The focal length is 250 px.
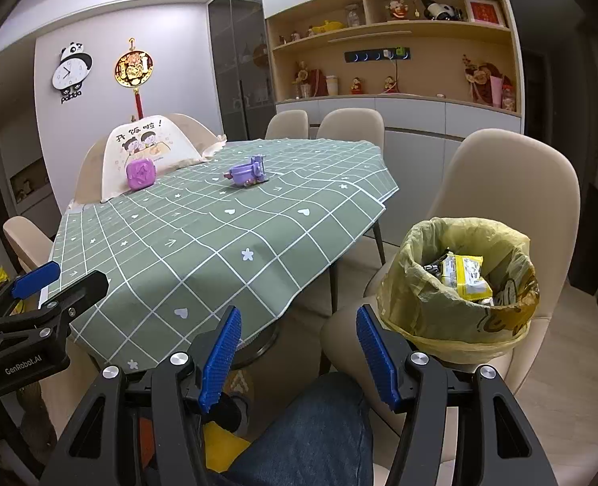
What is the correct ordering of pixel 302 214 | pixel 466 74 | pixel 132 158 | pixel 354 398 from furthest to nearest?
pixel 466 74
pixel 132 158
pixel 354 398
pixel 302 214

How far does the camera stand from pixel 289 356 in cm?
99.7

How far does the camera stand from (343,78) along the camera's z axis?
1502 mm

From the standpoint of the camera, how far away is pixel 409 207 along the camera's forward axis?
136.9cm

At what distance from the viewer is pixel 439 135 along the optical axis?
3.476 feet

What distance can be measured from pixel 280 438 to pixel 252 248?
0.26 m

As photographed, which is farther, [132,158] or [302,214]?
[132,158]

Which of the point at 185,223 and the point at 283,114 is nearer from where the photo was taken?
the point at 185,223

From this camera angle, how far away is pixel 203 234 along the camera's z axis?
0.962 feet

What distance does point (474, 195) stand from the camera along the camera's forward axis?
0.50 meters

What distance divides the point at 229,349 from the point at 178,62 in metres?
2.61

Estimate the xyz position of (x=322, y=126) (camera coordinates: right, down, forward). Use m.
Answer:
(0.126, -0.632, 1.236)

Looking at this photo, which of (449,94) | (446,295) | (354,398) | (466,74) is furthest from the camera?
(449,94)

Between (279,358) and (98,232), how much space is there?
87.2 cm

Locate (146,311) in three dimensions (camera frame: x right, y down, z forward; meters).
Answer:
(-0.165, 0.073, 0.223)

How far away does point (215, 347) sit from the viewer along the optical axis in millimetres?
83

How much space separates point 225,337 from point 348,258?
59.35 inches

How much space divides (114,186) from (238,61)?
183.3 cm

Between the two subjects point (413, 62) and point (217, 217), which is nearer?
point (217, 217)

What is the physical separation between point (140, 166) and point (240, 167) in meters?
0.34

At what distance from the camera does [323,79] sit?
1.60 meters

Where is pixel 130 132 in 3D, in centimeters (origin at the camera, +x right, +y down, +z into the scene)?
(-57.6, -38.5, 64.2)

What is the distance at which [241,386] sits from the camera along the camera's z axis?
783 millimetres
